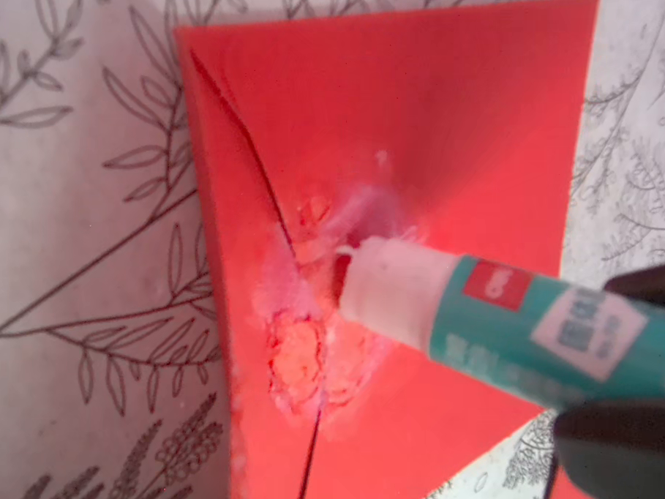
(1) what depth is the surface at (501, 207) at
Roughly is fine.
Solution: Approximately 0.12 m.
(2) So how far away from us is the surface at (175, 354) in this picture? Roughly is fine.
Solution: Approximately 0.07 m.
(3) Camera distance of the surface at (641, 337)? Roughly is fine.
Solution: Approximately 0.07 m.
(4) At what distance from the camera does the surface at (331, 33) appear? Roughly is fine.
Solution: Approximately 0.08 m.
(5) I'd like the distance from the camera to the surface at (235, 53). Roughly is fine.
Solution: Approximately 0.07 m.
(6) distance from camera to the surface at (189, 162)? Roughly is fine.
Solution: Approximately 0.07 m.
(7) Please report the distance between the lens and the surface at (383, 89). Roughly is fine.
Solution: Approximately 0.09 m.
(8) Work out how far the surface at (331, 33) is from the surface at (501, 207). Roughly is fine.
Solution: Approximately 0.06 m.
